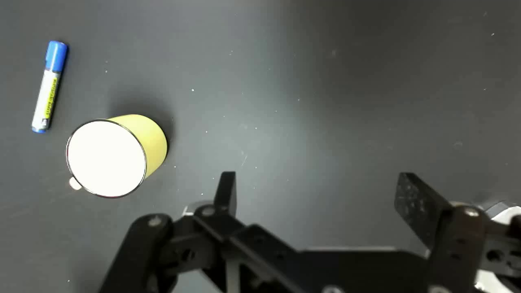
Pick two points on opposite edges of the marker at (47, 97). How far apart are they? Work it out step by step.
Real size ≈ 13.2 cm
Opposite edges: (40, 132), (59, 41)
Size in pixels = √((59 − 40)² + (132 − 41)²) = 93 px
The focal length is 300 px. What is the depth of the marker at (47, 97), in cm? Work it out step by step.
Depth = focal length × real size ÷ size in pixels = 300 × 13.2 ÷ 93 = 42.6 cm
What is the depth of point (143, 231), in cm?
10.0
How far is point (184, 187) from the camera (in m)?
0.448
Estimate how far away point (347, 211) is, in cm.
44.3
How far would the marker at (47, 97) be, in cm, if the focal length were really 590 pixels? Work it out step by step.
Depth = focal length × real size ÷ size in pixels = 590 × 13.2 ÷ 93 = 83.7 cm
